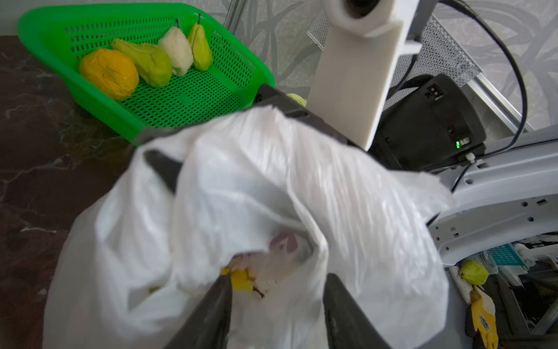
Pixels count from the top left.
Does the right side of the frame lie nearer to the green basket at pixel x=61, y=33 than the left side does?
No

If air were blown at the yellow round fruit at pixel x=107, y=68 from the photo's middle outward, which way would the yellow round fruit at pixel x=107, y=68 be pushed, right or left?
Left

